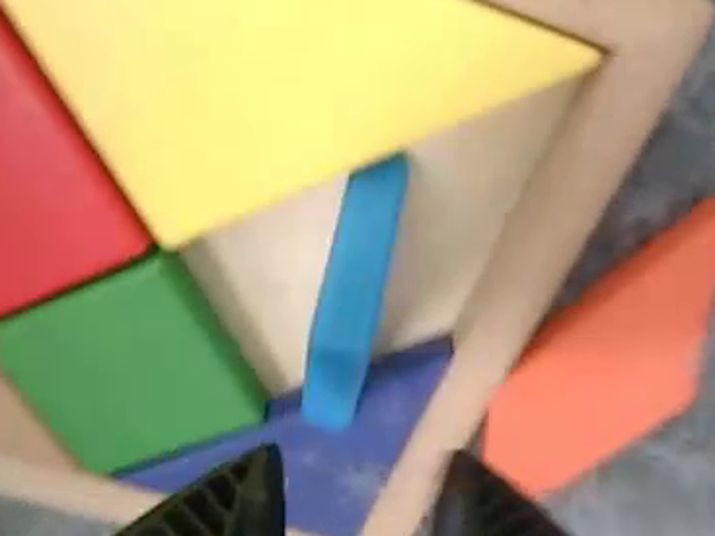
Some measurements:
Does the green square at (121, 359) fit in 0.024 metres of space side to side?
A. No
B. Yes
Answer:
A.
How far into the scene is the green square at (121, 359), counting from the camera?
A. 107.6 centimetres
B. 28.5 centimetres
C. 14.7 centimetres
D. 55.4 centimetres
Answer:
C.
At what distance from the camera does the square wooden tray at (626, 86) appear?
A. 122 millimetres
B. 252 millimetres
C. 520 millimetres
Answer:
A.
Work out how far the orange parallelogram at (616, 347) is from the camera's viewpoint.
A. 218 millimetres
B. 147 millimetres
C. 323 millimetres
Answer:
B.
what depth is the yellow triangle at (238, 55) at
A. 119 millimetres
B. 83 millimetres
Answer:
A.
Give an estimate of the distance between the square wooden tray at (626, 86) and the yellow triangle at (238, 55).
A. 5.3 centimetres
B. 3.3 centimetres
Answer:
A.
